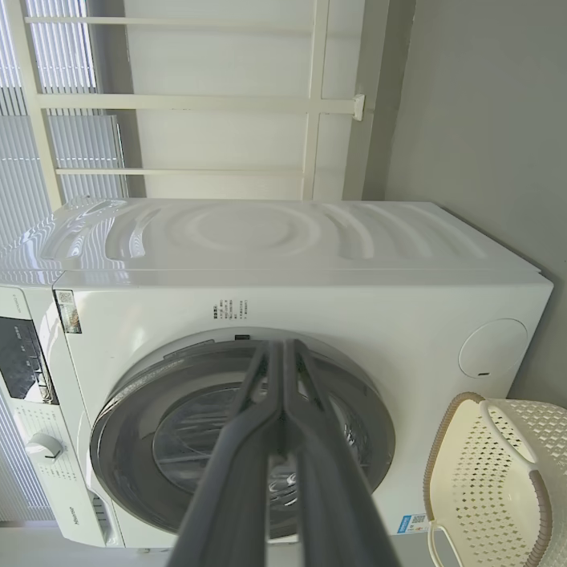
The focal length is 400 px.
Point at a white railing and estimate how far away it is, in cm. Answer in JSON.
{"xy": [40, 102], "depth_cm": 94.8}
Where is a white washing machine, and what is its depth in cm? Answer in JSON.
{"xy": [129, 305], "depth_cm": 46.8}
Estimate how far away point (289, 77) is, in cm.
110.3
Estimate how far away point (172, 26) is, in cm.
102.6
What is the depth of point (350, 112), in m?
1.159
